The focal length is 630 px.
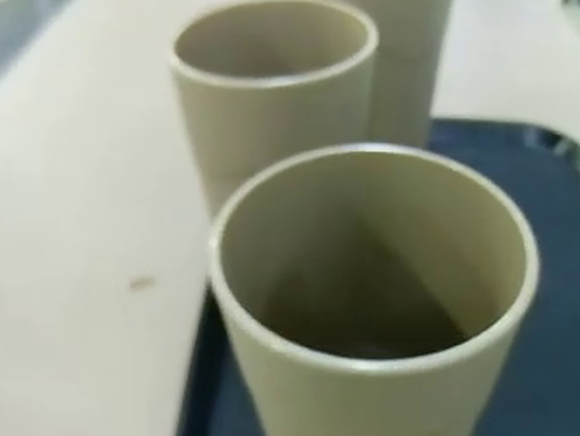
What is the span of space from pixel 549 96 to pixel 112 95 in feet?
1.281

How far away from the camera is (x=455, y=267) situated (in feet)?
0.644

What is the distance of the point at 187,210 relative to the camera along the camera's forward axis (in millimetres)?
429

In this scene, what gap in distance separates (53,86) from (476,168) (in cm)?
40.9

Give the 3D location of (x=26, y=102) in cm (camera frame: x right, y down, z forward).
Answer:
(-25.5, -11.5, 57.4)

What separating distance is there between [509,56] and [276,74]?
0.359 meters

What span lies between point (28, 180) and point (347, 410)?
40.8 cm

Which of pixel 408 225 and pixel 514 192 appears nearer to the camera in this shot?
pixel 408 225

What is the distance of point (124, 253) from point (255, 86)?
0.212 meters

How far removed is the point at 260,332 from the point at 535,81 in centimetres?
48.7

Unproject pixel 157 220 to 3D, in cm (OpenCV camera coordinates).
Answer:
(-8.9, 0.1, 42.3)

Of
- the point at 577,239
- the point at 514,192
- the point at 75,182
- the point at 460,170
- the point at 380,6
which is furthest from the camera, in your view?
the point at 75,182

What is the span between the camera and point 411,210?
0.640ft

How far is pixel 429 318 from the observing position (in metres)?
0.217

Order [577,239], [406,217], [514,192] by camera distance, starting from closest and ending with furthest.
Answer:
[406,217], [577,239], [514,192]

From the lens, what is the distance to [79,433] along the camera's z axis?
30.3 centimetres

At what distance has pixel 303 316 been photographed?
221 mm

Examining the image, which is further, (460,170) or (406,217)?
(406,217)

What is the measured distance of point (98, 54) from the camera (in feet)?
2.086

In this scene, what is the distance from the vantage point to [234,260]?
0.180 meters

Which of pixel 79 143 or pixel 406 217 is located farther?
pixel 79 143

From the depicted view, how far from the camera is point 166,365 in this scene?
1.090 ft

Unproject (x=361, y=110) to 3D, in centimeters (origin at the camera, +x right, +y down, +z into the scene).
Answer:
(2.8, -4.3, 25.1)
